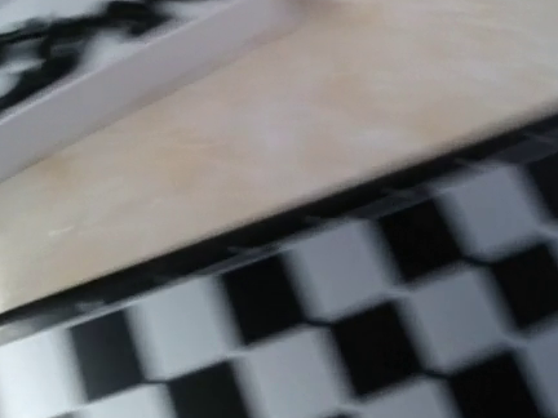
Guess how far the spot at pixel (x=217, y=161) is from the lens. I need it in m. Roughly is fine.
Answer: 0.28 m.
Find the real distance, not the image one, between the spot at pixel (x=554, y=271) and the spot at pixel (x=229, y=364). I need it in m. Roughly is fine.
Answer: 0.12 m.
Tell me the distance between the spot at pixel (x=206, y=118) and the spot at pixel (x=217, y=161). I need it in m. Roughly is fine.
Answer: 0.02 m.
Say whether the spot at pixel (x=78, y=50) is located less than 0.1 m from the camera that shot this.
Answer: No.
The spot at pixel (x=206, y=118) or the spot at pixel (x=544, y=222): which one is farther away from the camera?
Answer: The spot at pixel (x=206, y=118).
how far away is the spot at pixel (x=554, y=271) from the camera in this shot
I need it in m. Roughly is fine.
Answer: 0.23 m.
